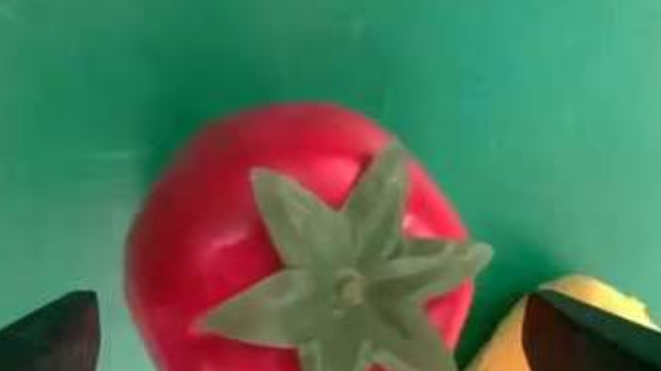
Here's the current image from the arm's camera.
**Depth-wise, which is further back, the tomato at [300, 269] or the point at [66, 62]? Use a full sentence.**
Ranking the tomato at [300, 269] and the point at [66, 62] by depth, the farther comes out as the point at [66, 62].

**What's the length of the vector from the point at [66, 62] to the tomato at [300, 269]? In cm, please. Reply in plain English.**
Straight-line distance, the point at [66, 62] to the tomato at [300, 269]: 8.5 cm.

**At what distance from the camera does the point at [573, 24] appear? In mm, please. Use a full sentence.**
The point at [573, 24] lies at roughly 178 mm from the camera.

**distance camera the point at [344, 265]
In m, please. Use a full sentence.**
The point at [344, 265] appears at a camera distance of 0.111 m.

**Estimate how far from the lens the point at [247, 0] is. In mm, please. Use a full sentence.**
The camera sees the point at [247, 0] at a depth of 158 mm.

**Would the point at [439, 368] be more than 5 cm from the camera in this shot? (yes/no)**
Yes

